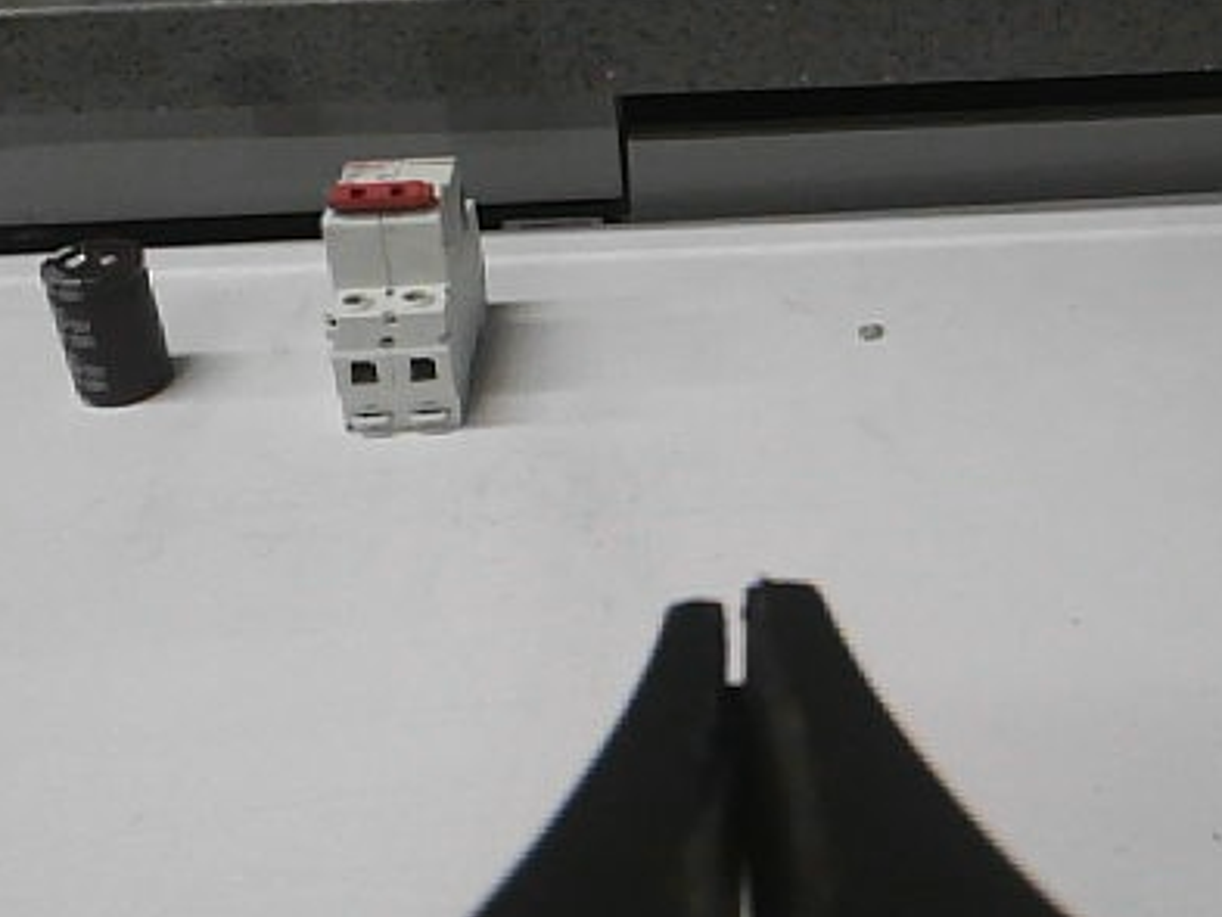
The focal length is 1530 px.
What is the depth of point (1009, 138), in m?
0.583
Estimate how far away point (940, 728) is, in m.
0.351
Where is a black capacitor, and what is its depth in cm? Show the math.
Position in the image: (101, 290)
Edge pixels: (85, 240), (130, 402)
Apparent size = sqrt((130 - 85)**2 + (402 - 240)**2) = 168 px
Real size ~ 5.2 cm
Distance = focal length * real size / apparent size = 1530 * 5.2 / 168 = 47.4 cm
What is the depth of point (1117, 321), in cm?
51.0
